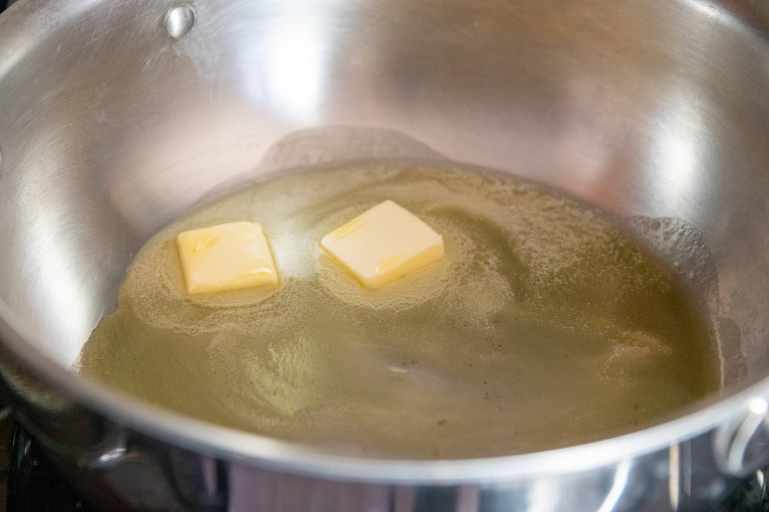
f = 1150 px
What's the depth to the point at (298,423) in centimetres? Answer in JSON. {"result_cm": 34.9}
Tell me: the square butter pat at (384,245) or the point at (189,431), which is nearer the camera? Answer in JSON. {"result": "point at (189,431)"}
Could you estimate how far the point at (761,222) is from the camera in centimetres? Answer in JSON. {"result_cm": 38.8}
Say how far the point at (434,304) is from the square butter pat at (384,245). I need it in centimetres. Answer in JSON. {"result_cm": 2.7}
Need depth of the point at (434,304) from the camera. I need it in centimetres. Answer in JSON. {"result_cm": 39.0}
